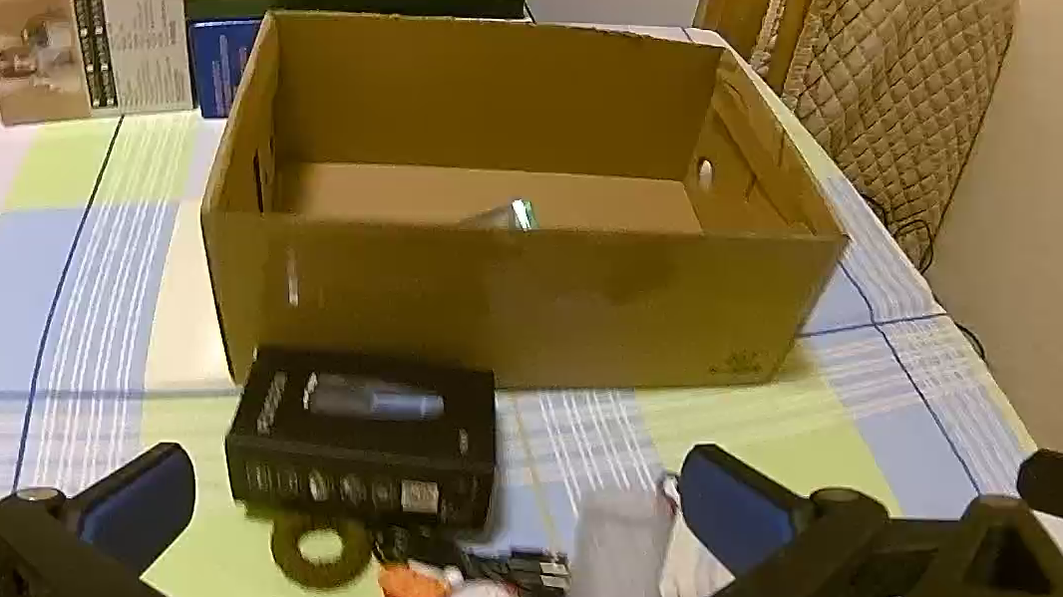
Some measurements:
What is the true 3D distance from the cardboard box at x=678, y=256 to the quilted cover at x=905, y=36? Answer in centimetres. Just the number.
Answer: 70.1
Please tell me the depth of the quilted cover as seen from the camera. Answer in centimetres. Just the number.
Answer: 78.2
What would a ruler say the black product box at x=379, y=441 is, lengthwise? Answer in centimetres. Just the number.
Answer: 12.4
